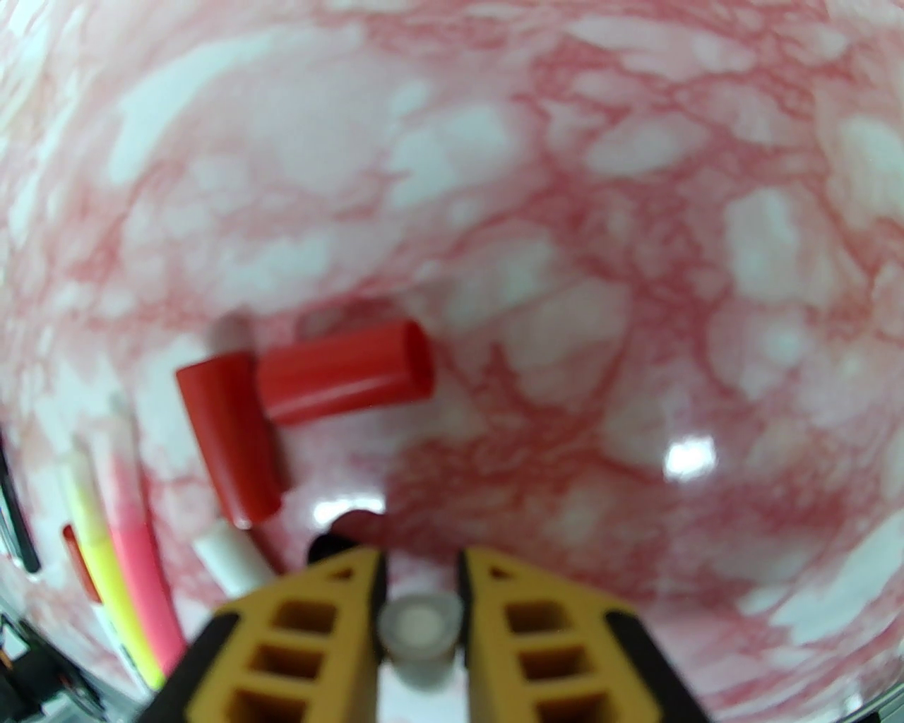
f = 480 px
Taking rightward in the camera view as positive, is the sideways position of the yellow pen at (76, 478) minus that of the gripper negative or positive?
negative
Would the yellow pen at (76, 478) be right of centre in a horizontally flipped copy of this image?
yes
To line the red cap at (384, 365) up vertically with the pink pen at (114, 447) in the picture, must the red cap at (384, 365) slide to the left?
yes
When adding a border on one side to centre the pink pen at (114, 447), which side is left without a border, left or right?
right
